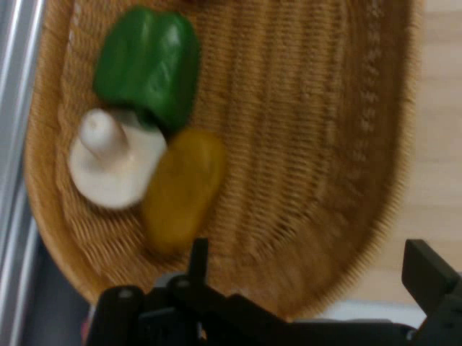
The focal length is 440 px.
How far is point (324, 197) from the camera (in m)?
0.320
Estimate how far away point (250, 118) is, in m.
0.344
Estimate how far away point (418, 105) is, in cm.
32.6
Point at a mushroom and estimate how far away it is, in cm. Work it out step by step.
Position in the image: (115, 161)
Endpoints: (91, 201), (134, 114)
Size in the image = √((134 - 91)² + (201 - 114)²) = 97 px
Real size ≈ 7.2 cm
Depth = focal length × real size / size in the image = 440 × 7.2 / 97 = 32.7 cm
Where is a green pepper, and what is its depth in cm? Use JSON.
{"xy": [149, 63], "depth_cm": 30.6}
